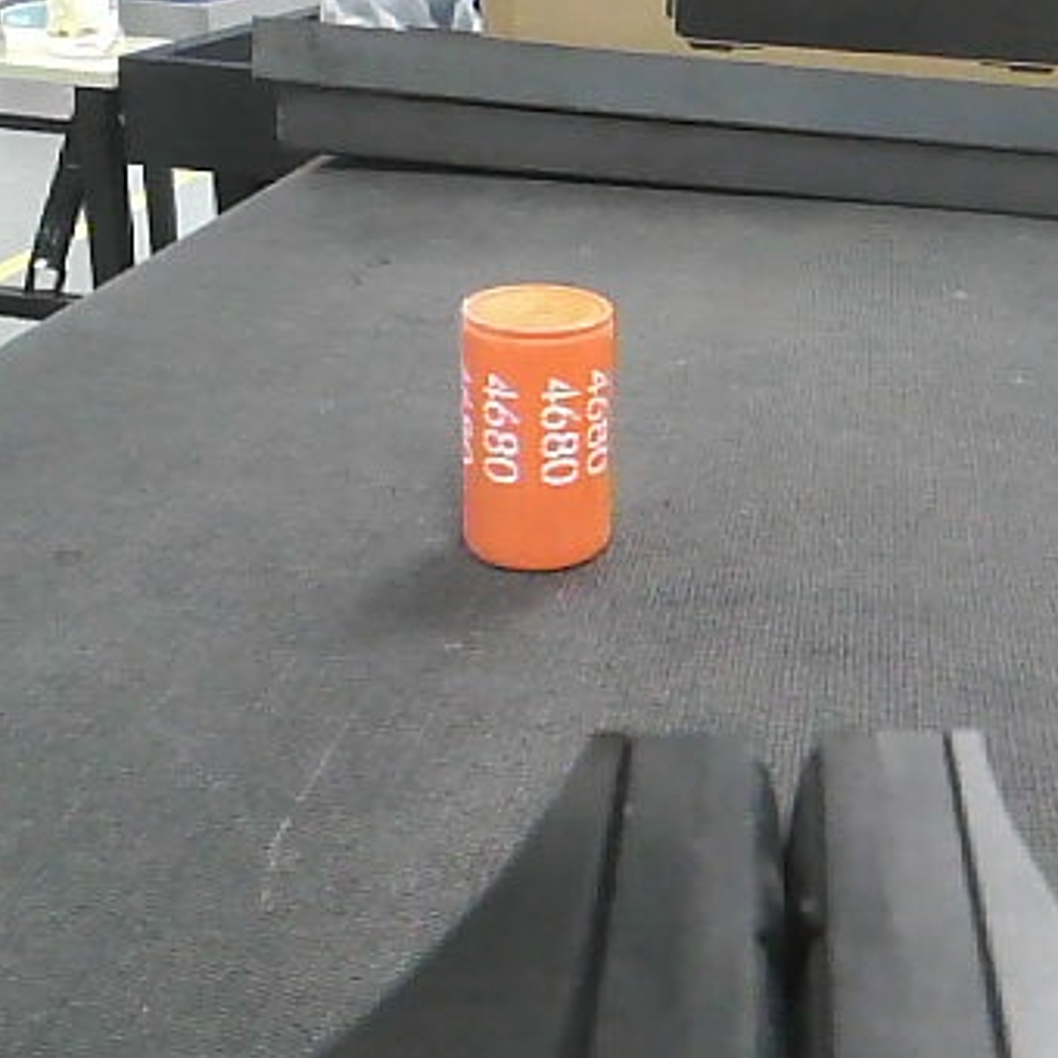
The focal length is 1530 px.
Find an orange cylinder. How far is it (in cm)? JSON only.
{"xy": [533, 340], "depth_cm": 43.5}
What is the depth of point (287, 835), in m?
0.345
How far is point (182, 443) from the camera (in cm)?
54.0
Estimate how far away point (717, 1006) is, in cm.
8.0
